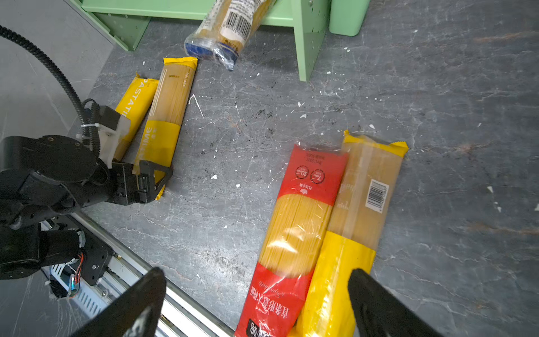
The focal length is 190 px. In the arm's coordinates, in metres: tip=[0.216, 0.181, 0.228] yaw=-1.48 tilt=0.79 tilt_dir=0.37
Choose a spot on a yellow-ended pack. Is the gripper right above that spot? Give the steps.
Yellow-ended pack: pixel (326, 318)
Spot straight below the gripper: (295, 245)
Error right in the picture: about 0.035 m
Error up in the picture: about -0.076 m
Picture right, in the arm's axes = (cos(yaw), sin(yaw)) = (cos(-1.48), sin(-1.48)) = (0.091, -0.996)
Picture up, in the arm's axes = (-sin(yaw), cos(yaw)) = (0.996, 0.091)
Move = error right * picture right + error up * picture up = 0.035 * (0.091, -0.996) + (-0.076) * (0.996, 0.091) = (-0.073, -0.042) m
New position = tip + move = (0.216, 0.181) + (-0.073, -0.042) = (0.143, 0.139) m
Length of the move = sqrt((-0.073)^2 + (-0.042)^2) = 0.084 m
Lined up (within 0.02 m)? 0.084 >= 0.02, so no
